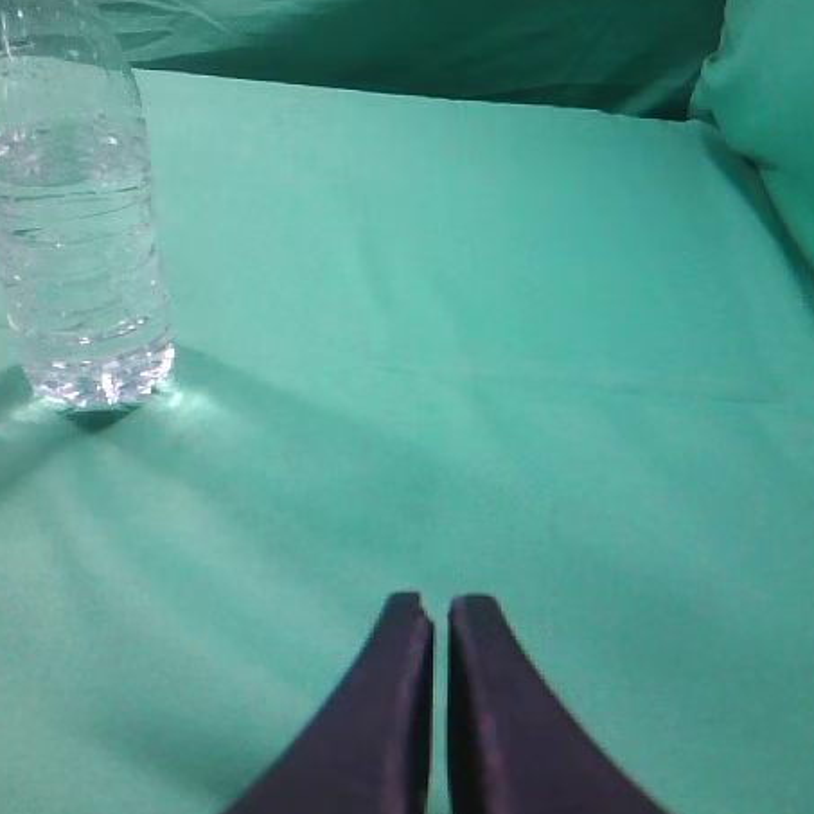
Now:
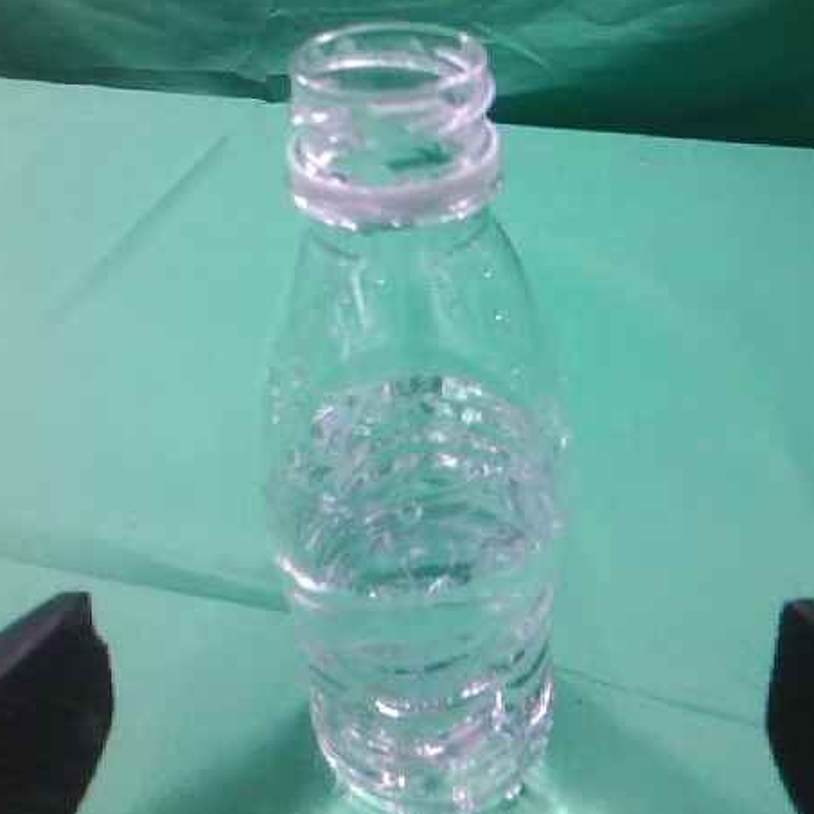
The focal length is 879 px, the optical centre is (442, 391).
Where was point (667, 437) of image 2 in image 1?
[283, 241]
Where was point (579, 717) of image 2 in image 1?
[198, 360]
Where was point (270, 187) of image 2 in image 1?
out of view
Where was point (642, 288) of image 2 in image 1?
[283, 168]
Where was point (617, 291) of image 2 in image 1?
[265, 170]
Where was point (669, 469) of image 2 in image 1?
[281, 256]
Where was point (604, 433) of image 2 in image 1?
[241, 241]
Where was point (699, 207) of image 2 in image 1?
[333, 126]
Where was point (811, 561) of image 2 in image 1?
[358, 292]
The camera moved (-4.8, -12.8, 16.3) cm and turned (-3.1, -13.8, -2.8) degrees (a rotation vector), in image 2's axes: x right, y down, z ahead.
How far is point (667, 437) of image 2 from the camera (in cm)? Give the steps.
In image 1: (283, 241)
Lens distortion: small
Corrected for the turn = (283, 241) rotated by (3.1, 13.8, 2.8) degrees = (505, 191)
Parallax in y = 191 - 437 = -246 px
Pixels from centre = 191 - 391 = -200 px
Depth = (focal length * move down - pixels from centre * move ahead) / parallax = (879 * (-12.8) - (-200) * 16.3) / (-246) = (-11251.2 - (-3260)) / (-246) = -7991.2 / (-246) = 32.5 cm
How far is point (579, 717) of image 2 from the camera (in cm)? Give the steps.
In image 1: (198, 360)
Lens distortion: small
Corrected for the turn = (198, 360) rotated by (3.1, 13.8, 2.8) degrees = (418, 308)
Parallax in y = 308 - 717 = -409 px
Pixels from centre = 308 - 391 = -83 px
Depth = (focal length * move down - pixels from centre * move ahead) / parallax = (879 * (-12.8) - (-83) * 16.3) / (-409) = (-11251.2 - (-1352.9)) / (-409) = -9898.3 / (-409) = 24.2 cm
